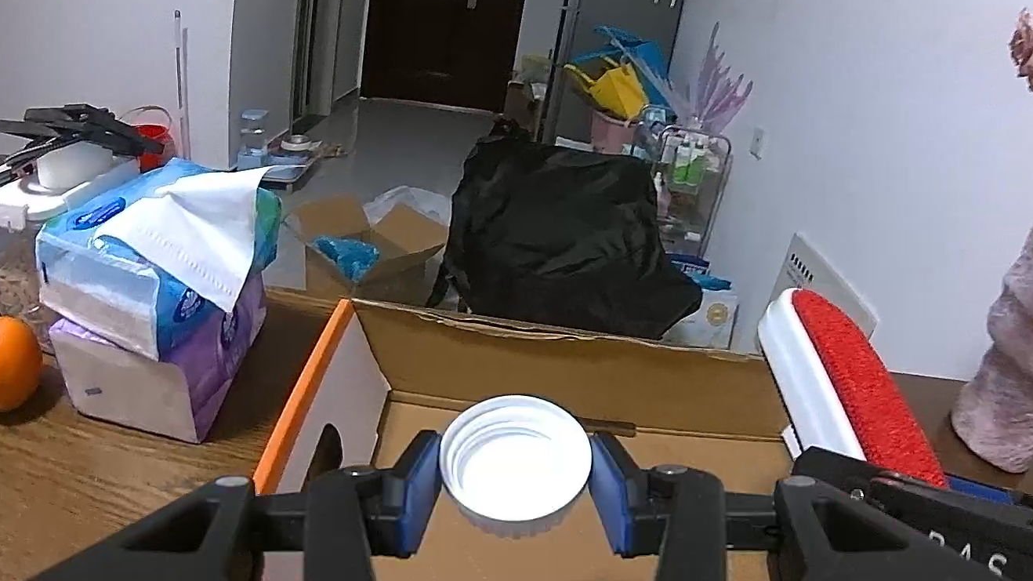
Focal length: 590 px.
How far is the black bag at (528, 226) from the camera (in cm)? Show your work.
Real size ≈ 50.9 cm
Edge pixels: (450, 209), (673, 259)
Size in the image = √((673 - 450)² + (259 - 209)²) = 229 px
Distance = focal length × real size / size in the image = 590 × 50.9 / 229 = 131.1 cm
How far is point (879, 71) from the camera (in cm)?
100.9
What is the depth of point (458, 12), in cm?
400.5
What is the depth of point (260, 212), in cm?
33.2
